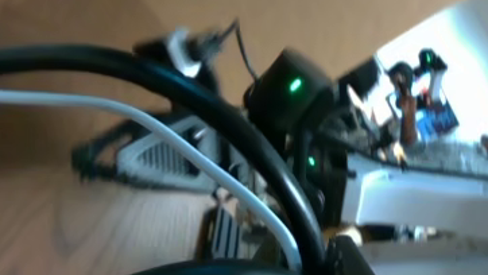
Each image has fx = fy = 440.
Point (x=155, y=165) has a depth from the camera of 32 centimetres.
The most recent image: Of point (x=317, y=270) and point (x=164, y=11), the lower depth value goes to point (x=317, y=270).
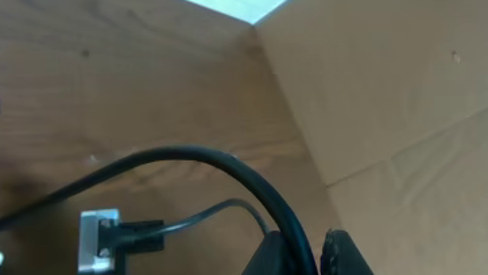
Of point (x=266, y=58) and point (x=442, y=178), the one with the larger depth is point (x=266, y=58).
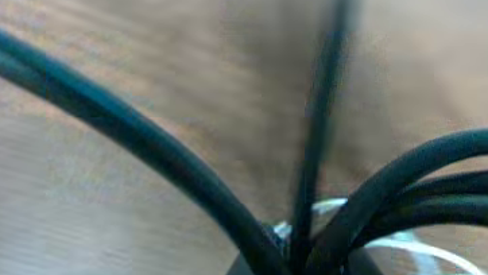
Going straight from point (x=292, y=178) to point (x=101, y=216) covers 10 centimetres.
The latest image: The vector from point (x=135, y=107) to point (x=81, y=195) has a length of 5 centimetres.
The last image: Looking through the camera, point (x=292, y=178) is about 25 centimetres away.
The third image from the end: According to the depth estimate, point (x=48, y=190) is 48 centimetres from the camera.
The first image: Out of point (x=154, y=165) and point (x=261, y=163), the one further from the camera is point (x=154, y=165).
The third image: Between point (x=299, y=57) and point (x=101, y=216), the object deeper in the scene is point (x=299, y=57).
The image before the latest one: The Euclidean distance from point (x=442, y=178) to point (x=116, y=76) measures 61 centimetres.
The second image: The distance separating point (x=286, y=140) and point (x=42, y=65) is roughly 50 centimetres.
